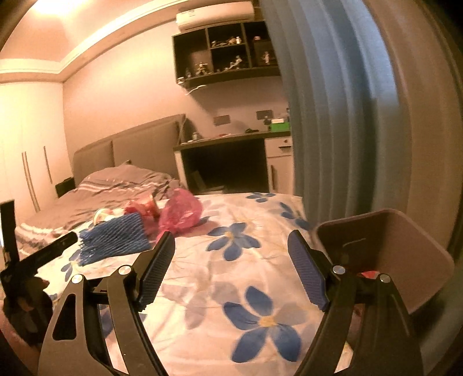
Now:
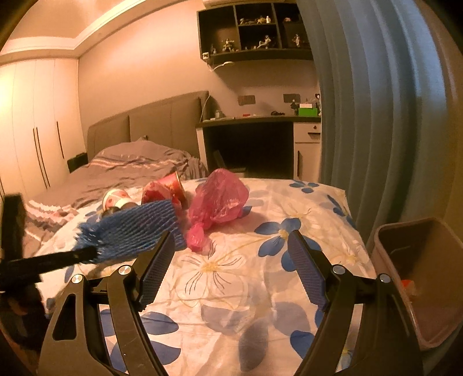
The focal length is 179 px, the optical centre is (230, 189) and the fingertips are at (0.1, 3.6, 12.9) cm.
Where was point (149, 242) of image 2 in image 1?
[124, 245]
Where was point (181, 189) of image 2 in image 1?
[155, 206]
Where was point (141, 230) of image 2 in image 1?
[118, 236]
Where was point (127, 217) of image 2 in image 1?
[108, 226]
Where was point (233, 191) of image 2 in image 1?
[188, 204]
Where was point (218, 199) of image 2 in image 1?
[178, 211]
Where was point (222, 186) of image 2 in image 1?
[180, 201]
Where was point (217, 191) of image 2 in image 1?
[178, 205]
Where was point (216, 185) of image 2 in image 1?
[177, 201]
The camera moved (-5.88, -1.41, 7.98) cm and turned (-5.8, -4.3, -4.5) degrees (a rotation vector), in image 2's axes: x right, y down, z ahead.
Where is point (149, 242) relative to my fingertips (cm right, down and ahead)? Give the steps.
In image 1: (124, 245)
Lens distortion: too large to triangulate
Estimated depth ≈ 21.8 cm
Right of the camera ≈ -11.1 cm
Down from the camera ≈ 7.2 cm
Offset = (right, down, depth) − fingertips = (-11.1, 7.2, 21.8) − (0.1, 3.6, 12.9) = (-11.2, 3.6, 8.9) cm
If I closed now, would that point be between the fingertips? no
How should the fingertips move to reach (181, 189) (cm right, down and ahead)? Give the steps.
In image 1: (155, 206)
Lens distortion: too large to triangulate
Estimated depth ≈ 34.7 cm
Right of the camera ≈ -9.7 cm
Down from the camera ≈ -0.1 cm
Offset = (right, down, depth) − fingertips = (-9.7, -0.1, 34.7) − (0.1, 3.6, 12.9) = (-9.8, -3.7, 21.8) cm
If I closed now, would that point be between the fingertips? no
